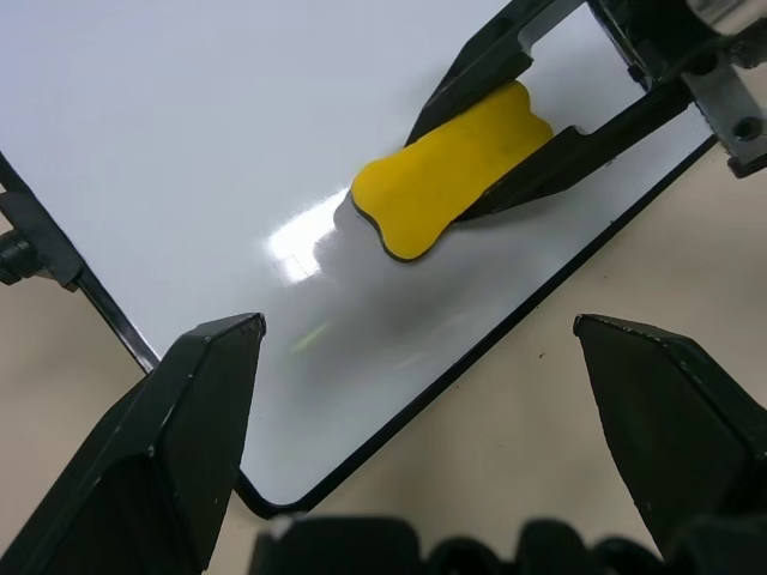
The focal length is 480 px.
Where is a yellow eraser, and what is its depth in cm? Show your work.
Pixel: (411, 192)
Edges: (374, 224), (532, 114)
Size in the image = √((532 − 374)² + (224 − 114)²) = 193 px
Real size ≈ 6.5 cm
Distance = focal length × real size ÷ size in the image = 480 × 6.5 ÷ 193 = 16.2 cm
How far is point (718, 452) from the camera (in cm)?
6.3
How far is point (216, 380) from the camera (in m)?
0.074
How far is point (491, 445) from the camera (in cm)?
16.0
